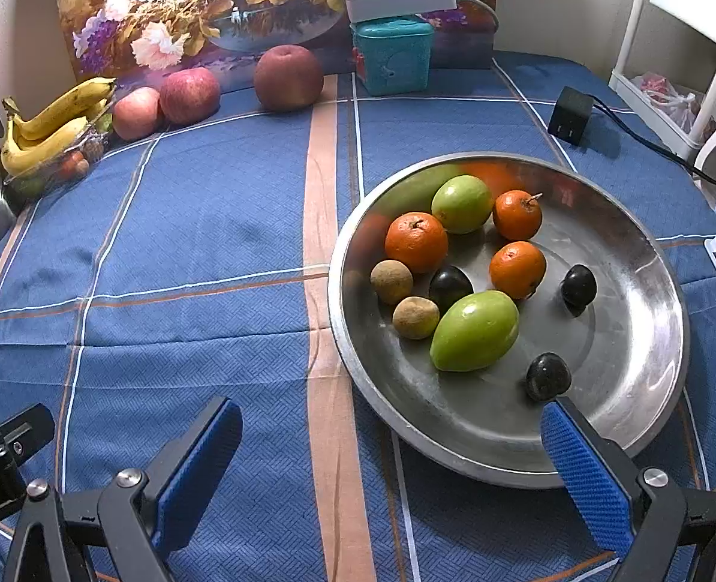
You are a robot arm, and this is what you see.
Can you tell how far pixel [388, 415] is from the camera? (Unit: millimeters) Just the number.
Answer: 161
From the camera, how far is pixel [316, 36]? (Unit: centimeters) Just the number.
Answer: 38
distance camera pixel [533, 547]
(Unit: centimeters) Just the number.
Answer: 14
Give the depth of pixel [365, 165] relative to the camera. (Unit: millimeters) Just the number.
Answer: 299
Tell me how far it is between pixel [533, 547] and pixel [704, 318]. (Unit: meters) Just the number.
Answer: 0.23
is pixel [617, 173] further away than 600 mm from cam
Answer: No.
